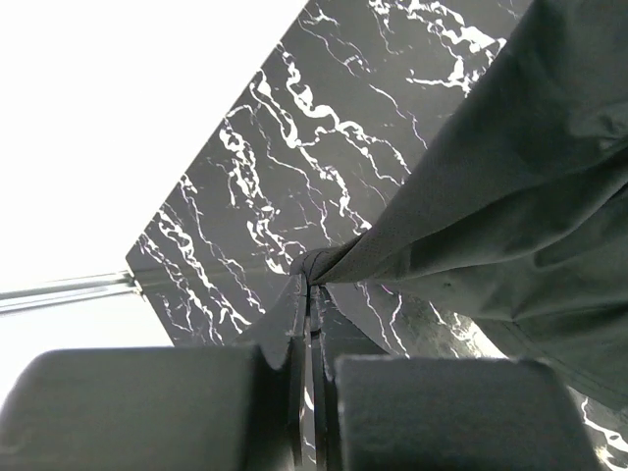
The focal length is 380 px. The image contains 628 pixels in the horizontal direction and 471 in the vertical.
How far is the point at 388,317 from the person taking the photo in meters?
0.390

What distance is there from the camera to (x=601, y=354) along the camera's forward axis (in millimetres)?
297

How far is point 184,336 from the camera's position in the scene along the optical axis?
1.755ft

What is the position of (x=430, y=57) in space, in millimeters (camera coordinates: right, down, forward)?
(110, -173, 362)

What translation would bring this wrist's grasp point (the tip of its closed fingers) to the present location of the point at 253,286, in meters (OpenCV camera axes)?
(-0.074, 0.039, 0.324)

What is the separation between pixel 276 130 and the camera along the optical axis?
17.74 inches

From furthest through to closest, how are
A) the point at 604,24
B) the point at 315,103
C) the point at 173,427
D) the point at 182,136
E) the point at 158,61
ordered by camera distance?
1. the point at 182,136
2. the point at 315,103
3. the point at 158,61
4. the point at 604,24
5. the point at 173,427

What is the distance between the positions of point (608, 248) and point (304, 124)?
308 millimetres

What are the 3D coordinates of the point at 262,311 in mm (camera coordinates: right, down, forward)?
(-65, 88, 468)

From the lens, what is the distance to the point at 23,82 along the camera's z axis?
1.030 ft

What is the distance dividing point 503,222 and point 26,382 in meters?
0.338

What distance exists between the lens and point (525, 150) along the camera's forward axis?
0.310 meters

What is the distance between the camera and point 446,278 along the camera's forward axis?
0.341 meters

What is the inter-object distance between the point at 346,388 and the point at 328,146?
401 mm

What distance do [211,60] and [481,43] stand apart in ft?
0.890

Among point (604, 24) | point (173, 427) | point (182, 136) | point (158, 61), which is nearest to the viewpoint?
point (173, 427)

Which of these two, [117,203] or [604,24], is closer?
[604,24]

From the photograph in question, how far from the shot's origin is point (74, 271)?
54.3 cm

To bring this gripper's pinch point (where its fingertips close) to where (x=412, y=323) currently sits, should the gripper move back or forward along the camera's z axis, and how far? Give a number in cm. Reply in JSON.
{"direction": "forward", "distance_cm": 22.8}

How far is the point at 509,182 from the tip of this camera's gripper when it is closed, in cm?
24.1

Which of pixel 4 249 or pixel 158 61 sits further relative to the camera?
pixel 4 249

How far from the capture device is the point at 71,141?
1.255 feet

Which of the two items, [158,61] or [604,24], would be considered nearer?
[604,24]

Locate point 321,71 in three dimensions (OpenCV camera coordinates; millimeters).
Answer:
(7, -185, 419)

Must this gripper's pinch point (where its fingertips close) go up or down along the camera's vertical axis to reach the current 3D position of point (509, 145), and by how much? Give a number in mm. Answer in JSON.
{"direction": "up", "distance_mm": 96}

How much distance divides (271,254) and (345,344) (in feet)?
1.244

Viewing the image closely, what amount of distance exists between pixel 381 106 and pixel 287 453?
0.369 m
